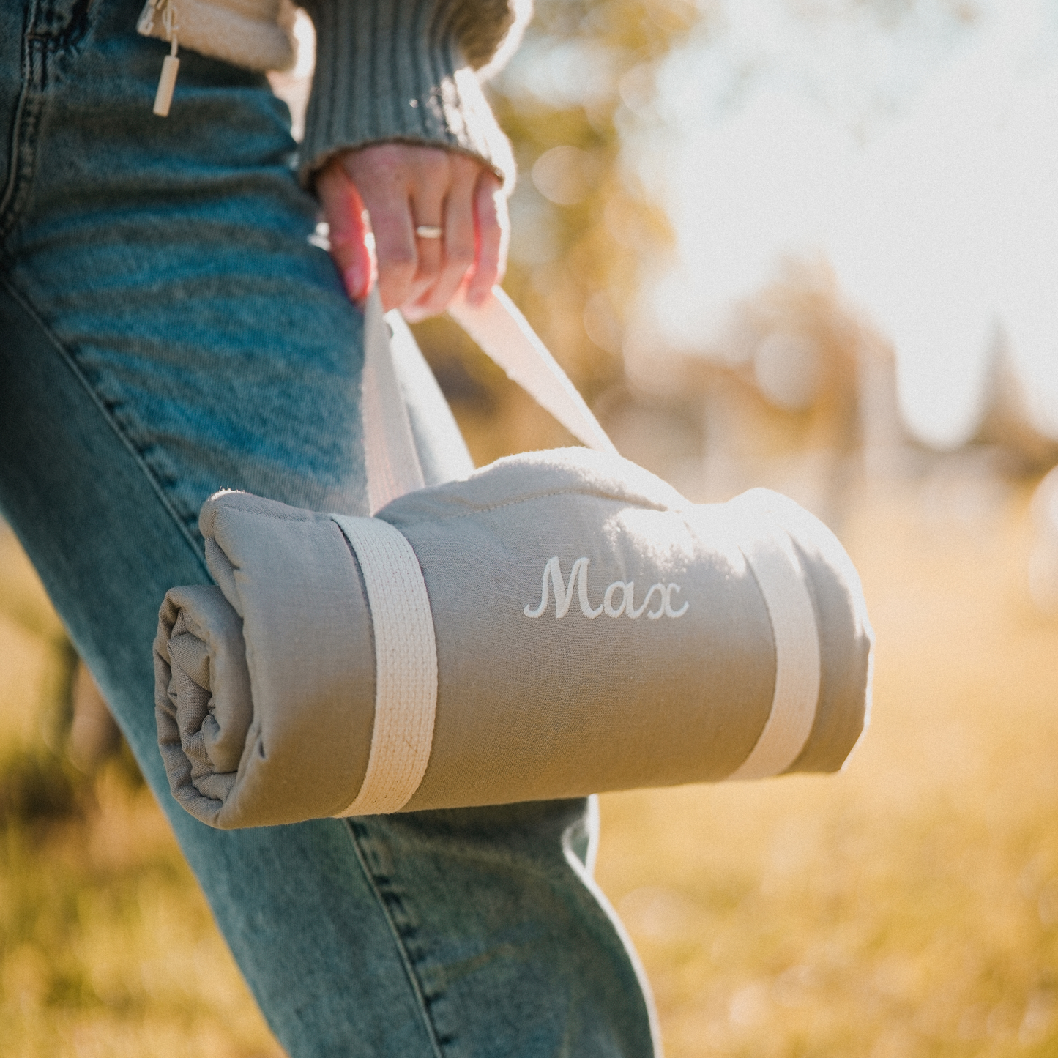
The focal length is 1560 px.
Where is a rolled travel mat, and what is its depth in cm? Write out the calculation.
Pixel: (504, 644)
Opposite edges: (159, 676), (863, 618)
Span in the image = sqrt((863 - 159)^2 + (676 - 618)^2) = 706 px
Physical span ≈ 33.0 cm
Depth = focal length * physical span / span in the image = 1560 * 33.0 / 706 = 72.9 cm
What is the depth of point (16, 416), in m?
0.848
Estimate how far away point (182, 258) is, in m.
0.826
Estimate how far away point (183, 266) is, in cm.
82.4
